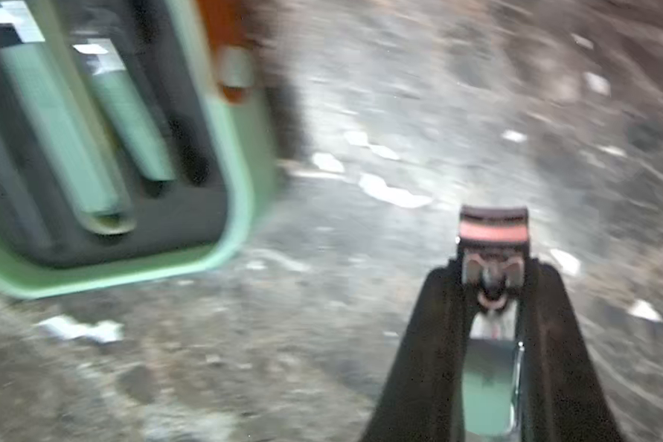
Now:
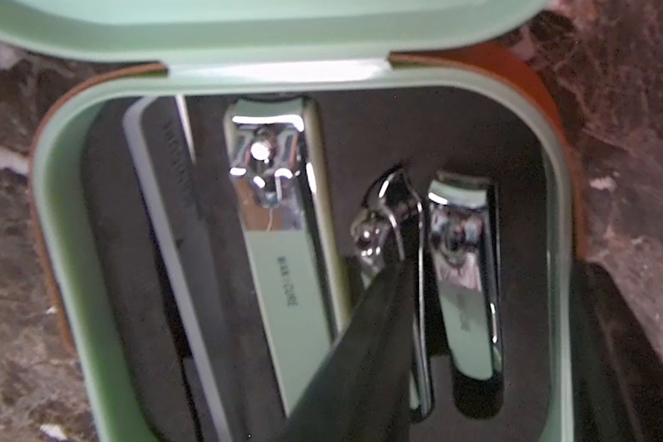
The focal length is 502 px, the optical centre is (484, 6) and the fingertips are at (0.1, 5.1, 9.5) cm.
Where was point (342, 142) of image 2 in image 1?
out of view
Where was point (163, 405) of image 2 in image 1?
[3, 218]
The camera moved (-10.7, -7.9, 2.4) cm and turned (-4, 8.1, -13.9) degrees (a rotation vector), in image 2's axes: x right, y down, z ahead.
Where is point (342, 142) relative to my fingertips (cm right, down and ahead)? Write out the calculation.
Match in image 1: out of view, so can't triangulate
Depth: about 9.9 cm
Right of the camera: about -2.8 cm
Down from the camera: about 2.5 cm
Offset = (right, down, depth) - fingertips = (-2.8, 2.5, 9.9) - (0.1, 5.1, 9.5) = (-2.9, -2.6, 0.4) cm
Would closing now pinch that exact spot? no
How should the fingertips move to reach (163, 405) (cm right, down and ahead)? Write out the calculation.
Match in image 1: (3, 218)
Lens distortion: small
Corrected for the turn = (3, 218) rotated by (4, -8.1, 13.9) degrees = (-184, 63)
Parallax in x = -184 - 163 = -347 px
Pixels from centre = -184 - 484 = -668 px
Depth = (focal length * move right - pixels from centre * move ahead) / parallax = (502 * (-10.7) - (-668) * 2.4) / (-347) = (-5371.4 - (-1603.2)) / (-347) = -3768.2 / (-347) = 10.9 cm
Right of the camera: about -7.0 cm
Down from the camera: about 8.1 cm
Offset = (right, down, depth) - fingertips = (-7.0, 8.1, 10.9) - (0.1, 5.1, 9.5) = (-7.1, 3.0, 1.4) cm
Would closing now pinch that exact spot? no
